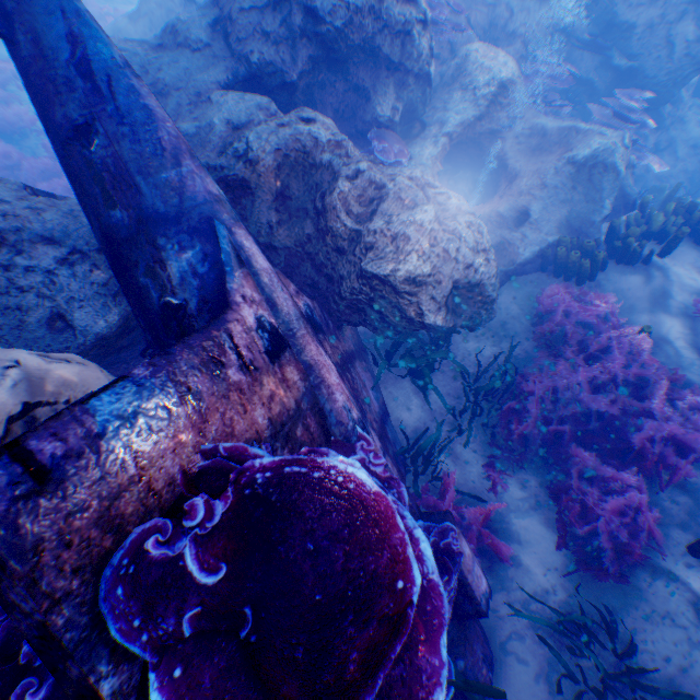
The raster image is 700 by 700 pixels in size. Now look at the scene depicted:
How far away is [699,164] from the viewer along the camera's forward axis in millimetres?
10172

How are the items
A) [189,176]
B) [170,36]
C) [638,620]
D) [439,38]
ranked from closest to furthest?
[189,176]
[638,620]
[170,36]
[439,38]

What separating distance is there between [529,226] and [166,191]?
6089mm

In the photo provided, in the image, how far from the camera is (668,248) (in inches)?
243

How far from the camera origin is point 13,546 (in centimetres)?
124

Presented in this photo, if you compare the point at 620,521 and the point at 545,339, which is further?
the point at 545,339

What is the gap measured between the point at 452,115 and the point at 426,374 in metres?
5.08

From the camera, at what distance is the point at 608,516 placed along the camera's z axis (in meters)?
4.24

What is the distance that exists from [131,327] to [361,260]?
286cm

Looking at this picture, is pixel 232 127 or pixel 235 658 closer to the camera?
pixel 235 658

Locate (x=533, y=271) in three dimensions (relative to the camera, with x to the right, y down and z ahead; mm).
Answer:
(3482, -1486, 6652)

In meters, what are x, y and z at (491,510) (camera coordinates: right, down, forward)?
(1.94, 2.19, 4.79)

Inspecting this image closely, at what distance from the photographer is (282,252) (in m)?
4.47

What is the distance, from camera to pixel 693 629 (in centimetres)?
372

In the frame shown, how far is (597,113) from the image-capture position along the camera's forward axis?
26.8 feet

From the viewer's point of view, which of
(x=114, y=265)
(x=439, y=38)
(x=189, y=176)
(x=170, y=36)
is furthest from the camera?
(x=439, y=38)

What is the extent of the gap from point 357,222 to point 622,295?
5.07m

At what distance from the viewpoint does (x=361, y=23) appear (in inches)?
201

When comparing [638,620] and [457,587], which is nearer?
[457,587]

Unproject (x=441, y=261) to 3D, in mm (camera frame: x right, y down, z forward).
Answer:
(957, -922, 3666)

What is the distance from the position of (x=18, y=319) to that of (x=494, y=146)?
8.49 metres

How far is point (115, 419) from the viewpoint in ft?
5.53

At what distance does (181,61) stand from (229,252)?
492 cm
